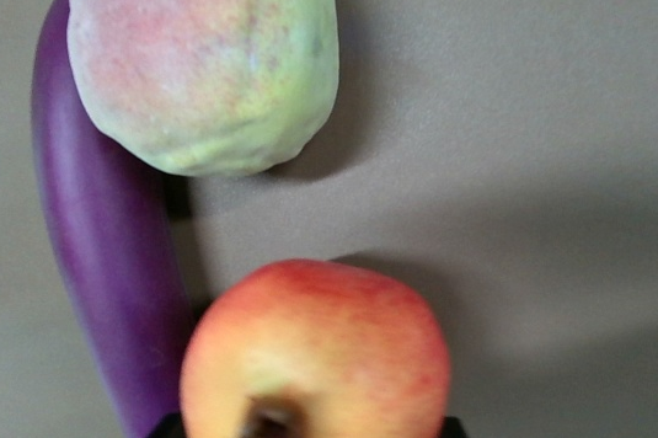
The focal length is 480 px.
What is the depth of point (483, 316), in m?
0.168
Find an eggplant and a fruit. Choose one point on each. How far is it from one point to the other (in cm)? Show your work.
Eggplant: pixel (103, 201), depth ≈ 15.5 cm
Fruit: pixel (314, 384), depth ≈ 11.3 cm
Difference across the image ≈ 8.6 cm
Depth difference = 15.5 - 11.3 = 4.2 cm
Total distance = √(difference across the image² + depth difference²) = √(8.6² + 4.2²) = 9.6 cm
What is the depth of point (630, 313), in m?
0.156
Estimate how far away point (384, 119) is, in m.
0.164
